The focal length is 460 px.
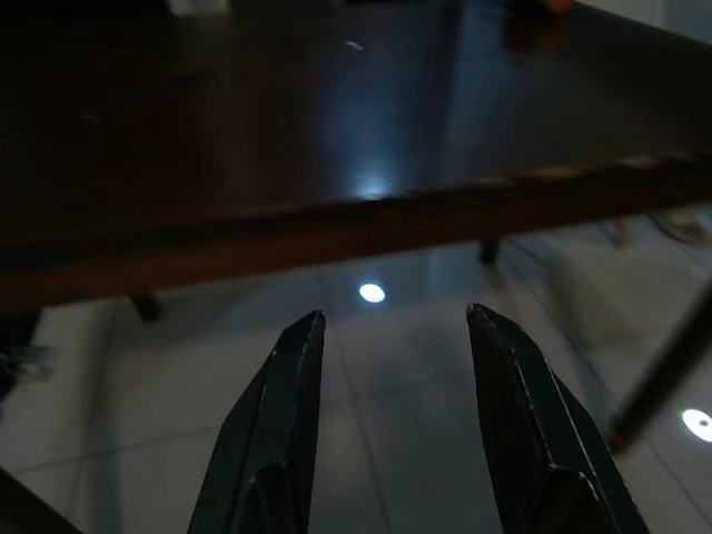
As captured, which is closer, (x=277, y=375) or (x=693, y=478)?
(x=277, y=375)

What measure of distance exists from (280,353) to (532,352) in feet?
0.160

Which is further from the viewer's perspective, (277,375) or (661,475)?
(661,475)

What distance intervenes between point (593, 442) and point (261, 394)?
0.179 ft

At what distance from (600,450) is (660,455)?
1.016 m

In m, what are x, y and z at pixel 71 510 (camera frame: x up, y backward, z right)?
(-0.439, -0.813, -0.521)

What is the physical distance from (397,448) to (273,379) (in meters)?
0.881

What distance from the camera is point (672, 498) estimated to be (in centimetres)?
82.4

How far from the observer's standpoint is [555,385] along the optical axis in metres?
0.080

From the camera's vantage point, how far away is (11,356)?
3.417 feet

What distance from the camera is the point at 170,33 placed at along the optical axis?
2.730ft

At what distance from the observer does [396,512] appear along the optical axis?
31.96 inches

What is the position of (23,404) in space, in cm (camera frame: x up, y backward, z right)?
(-29.5, -96.2, -71.8)

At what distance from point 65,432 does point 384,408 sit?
654mm

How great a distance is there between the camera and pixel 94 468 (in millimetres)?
865

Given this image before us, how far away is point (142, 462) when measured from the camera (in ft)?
2.872

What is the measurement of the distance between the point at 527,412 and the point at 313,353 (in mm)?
43

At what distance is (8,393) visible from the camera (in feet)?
3.228

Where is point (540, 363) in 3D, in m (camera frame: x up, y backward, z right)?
(-0.018, -0.084, 0.033)

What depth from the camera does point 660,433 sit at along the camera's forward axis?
0.894 meters
